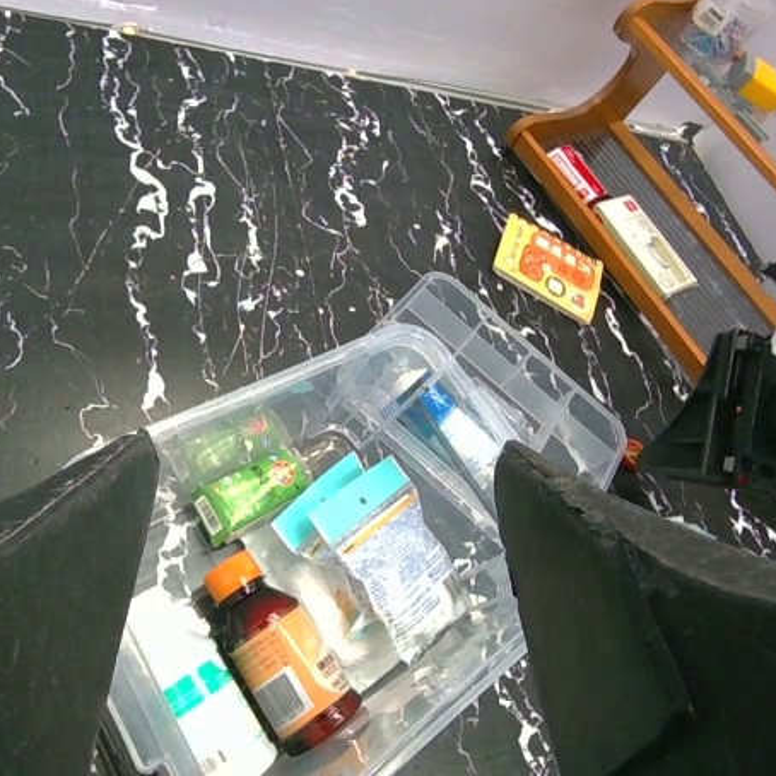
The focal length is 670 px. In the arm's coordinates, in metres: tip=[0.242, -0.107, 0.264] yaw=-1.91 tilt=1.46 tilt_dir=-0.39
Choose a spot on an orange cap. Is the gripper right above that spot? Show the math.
Orange cap: pixel (241, 570)
Where the gripper would land: (161, 636)
Offset right in the picture: about 0.038 m
Offset up in the picture: about 0.038 m
Picture right, in the arm's axes = (cos(yaw), sin(yaw)) = (cos(-1.91), sin(-1.91)) = (-0.333, -0.943)
Picture up, in the arm's axes = (-sin(yaw), cos(yaw)) = (0.943, -0.333)
Move = offset right * picture right + offset up * picture up = 0.038 * (-0.333, -0.943) + 0.038 * (0.943, -0.333) = (0.023, -0.048) m
Goal = tip + move = (0.242, -0.107) + (0.023, -0.048) = (0.265, -0.155) m
Length of the move = sqrt(0.023^2 + (-0.048)^2) = 0.053 m
Lined up (within 0.02 m)? 0.053 >= 0.02, so no
